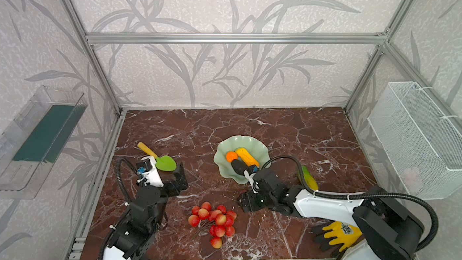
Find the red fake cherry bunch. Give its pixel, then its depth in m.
(219, 223), 0.783 m
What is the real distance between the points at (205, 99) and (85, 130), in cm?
56.0
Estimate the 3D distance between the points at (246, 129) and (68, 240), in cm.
83.5
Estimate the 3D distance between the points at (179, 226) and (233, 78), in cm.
68.5
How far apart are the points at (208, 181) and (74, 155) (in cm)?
52.7
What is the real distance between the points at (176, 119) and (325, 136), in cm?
72.2
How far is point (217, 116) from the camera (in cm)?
121.0
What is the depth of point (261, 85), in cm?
118.6
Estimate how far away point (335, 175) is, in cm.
100.0
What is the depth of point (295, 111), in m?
1.25
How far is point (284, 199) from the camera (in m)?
0.67
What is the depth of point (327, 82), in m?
1.17
